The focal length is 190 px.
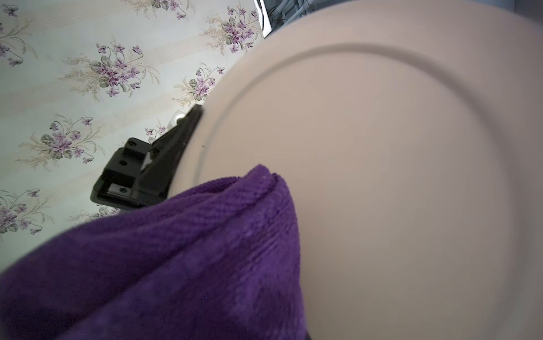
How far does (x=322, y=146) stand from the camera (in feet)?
0.319

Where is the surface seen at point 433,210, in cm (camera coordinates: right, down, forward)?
(6.0, 1.5, 6.9)

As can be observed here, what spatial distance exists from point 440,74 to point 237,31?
67.1 cm

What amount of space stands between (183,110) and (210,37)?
0.227 meters

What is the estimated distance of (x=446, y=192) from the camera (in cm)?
6.9

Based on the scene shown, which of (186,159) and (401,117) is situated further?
(186,159)

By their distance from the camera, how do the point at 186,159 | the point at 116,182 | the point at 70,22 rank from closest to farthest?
the point at 186,159
the point at 116,182
the point at 70,22

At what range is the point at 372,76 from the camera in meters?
0.094

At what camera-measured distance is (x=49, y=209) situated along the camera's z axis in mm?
509

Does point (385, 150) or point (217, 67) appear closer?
point (385, 150)

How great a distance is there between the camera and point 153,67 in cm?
54.2

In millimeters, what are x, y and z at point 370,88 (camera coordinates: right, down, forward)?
(50, -37, 94)

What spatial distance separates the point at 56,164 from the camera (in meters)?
0.498

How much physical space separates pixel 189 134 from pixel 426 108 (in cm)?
14.8

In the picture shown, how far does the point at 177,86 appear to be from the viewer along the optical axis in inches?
22.63

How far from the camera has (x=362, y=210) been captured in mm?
82
